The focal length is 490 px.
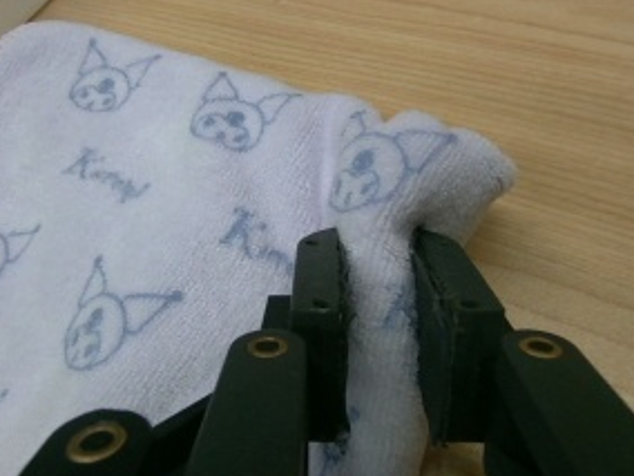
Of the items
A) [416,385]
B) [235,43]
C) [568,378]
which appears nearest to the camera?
[568,378]

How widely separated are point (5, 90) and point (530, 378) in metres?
0.180

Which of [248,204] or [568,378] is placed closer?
[568,378]

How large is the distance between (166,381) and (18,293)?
0.164 feet

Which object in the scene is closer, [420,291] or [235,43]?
[420,291]

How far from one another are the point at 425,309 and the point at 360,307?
1.2 cm

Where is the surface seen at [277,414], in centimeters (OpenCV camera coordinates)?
(-0.4, 2.0, 5.5)

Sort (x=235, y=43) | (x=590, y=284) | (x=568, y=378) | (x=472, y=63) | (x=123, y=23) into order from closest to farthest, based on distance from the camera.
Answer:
(x=568, y=378)
(x=590, y=284)
(x=472, y=63)
(x=235, y=43)
(x=123, y=23)

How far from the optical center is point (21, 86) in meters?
0.164

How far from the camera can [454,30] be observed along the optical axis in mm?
164

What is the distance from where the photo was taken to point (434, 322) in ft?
0.242

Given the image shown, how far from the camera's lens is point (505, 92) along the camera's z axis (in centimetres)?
14.5

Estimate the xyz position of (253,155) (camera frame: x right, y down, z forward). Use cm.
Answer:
(-1.5, -2.0, 11.6)

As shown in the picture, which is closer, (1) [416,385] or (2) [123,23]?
(1) [416,385]

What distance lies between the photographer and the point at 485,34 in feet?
0.523

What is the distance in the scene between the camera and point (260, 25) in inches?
7.64

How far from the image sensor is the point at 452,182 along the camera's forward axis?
3.50 inches

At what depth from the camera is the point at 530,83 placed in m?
0.144

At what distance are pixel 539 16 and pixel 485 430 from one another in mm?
141

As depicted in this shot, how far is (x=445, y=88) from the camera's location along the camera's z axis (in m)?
0.152

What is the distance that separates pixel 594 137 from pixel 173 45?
162mm

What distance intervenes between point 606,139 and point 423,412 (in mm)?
95

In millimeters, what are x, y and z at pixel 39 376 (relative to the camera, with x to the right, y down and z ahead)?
(-59, 30, 104)
